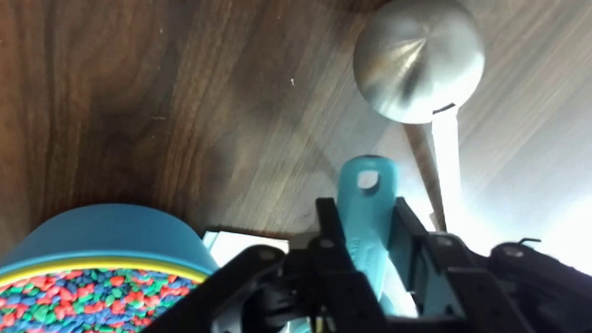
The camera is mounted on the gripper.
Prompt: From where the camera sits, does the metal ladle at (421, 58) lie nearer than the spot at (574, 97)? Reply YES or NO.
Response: YES

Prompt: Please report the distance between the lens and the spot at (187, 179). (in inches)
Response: Roughly 11.0 inches from the viewpoint.

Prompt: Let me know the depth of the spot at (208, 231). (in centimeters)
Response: About 32.1 centimeters.

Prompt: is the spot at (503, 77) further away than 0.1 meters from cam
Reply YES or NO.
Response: YES

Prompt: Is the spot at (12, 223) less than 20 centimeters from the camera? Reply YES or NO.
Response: NO

